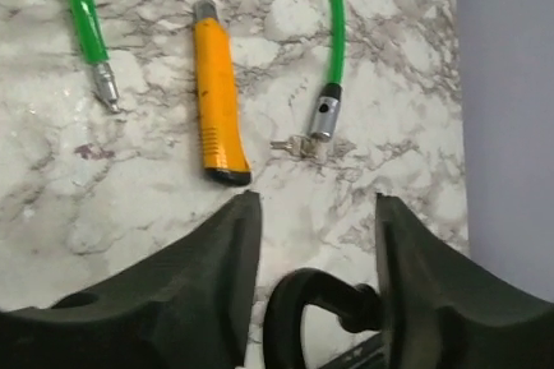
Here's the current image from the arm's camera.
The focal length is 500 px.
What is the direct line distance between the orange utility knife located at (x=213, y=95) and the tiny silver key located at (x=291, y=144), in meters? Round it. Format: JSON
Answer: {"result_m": 0.11}
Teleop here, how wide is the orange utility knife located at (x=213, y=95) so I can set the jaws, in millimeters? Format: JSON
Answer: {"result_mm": 31}
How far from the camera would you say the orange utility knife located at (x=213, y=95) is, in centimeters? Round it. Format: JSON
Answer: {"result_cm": 36}
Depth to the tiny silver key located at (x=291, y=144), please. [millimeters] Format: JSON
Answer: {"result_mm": 454}
